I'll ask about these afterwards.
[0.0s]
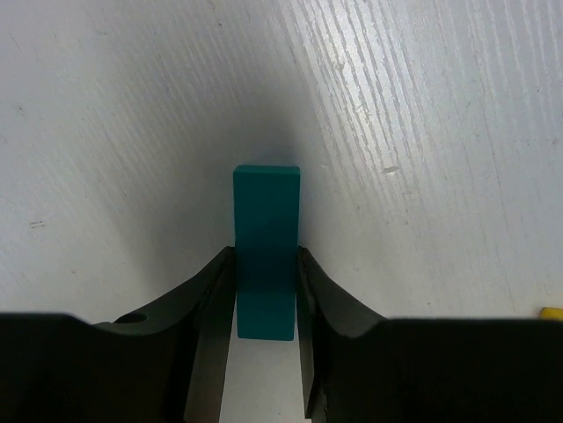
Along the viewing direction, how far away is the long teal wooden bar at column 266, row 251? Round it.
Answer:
About 14 cm.
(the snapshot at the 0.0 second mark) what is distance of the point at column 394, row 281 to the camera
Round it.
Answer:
About 15 cm.
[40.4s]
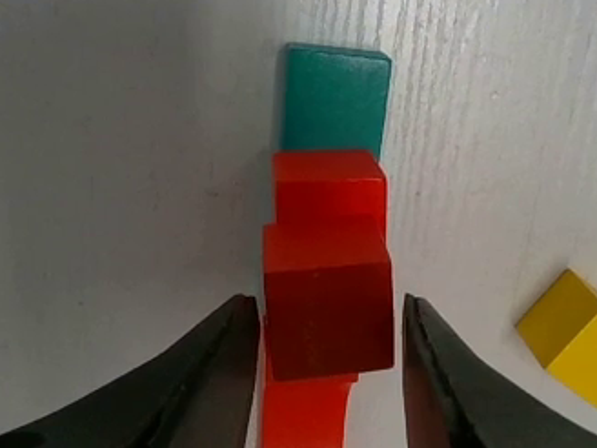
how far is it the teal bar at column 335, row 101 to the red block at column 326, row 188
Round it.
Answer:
About 3 cm.
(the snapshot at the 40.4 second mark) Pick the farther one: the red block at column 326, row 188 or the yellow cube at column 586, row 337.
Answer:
The yellow cube.
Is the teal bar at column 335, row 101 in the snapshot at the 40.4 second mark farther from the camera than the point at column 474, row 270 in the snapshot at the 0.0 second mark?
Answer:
Yes.
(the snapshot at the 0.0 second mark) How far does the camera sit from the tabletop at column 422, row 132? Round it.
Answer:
About 13 cm.
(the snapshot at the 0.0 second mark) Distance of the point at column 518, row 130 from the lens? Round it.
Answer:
About 13 cm.
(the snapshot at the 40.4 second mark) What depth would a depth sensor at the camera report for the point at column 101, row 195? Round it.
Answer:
About 19 cm.
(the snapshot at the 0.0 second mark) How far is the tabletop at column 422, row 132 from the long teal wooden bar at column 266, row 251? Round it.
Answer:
About 8 cm.
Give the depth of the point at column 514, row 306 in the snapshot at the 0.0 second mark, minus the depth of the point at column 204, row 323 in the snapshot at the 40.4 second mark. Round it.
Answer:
3 cm.
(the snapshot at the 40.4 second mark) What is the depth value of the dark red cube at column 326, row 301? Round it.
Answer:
About 14 cm.
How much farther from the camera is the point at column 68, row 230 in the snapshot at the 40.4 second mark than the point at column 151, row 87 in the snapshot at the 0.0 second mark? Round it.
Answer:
7 cm.
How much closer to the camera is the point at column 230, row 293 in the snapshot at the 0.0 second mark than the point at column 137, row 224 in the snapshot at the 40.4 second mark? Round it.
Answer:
7 cm.
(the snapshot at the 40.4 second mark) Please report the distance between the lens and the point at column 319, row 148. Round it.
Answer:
About 18 cm.
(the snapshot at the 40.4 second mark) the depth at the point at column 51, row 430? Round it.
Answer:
About 8 cm.
